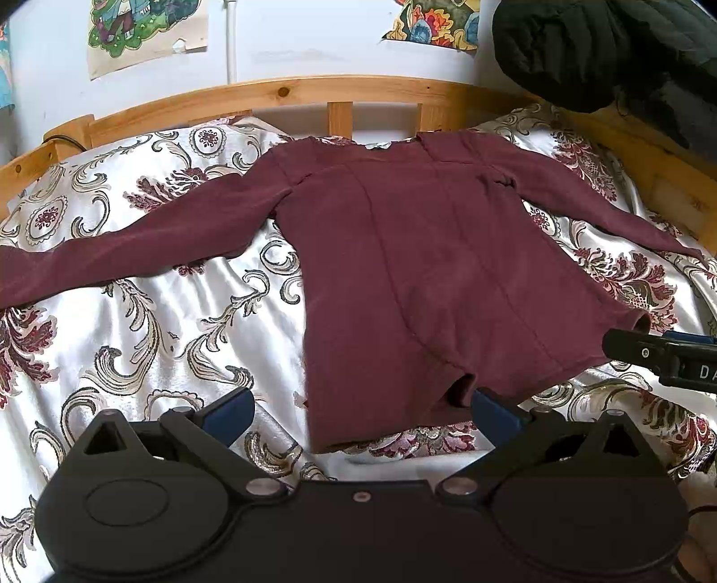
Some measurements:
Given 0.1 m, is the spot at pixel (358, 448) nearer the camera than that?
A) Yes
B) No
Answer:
B
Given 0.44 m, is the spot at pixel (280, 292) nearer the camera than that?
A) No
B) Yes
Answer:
B
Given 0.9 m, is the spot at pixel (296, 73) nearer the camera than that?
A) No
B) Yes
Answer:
B
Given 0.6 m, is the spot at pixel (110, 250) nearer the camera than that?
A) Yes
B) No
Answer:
A
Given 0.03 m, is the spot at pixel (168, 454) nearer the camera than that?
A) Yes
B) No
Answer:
B
